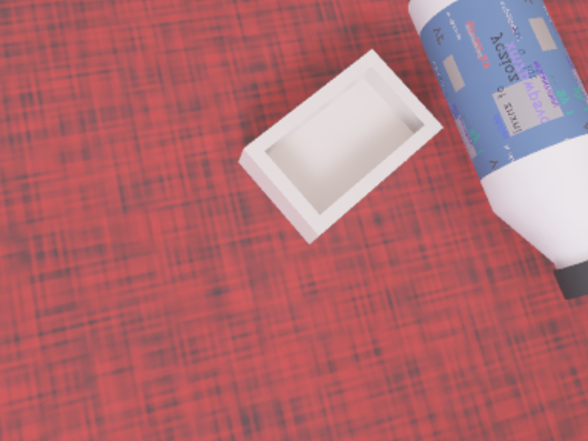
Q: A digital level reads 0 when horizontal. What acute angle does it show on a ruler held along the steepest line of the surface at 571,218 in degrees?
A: 41
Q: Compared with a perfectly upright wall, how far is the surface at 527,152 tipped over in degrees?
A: 47
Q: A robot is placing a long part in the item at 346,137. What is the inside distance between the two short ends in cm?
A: 6.6
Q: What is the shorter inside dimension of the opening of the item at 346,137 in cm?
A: 3.6
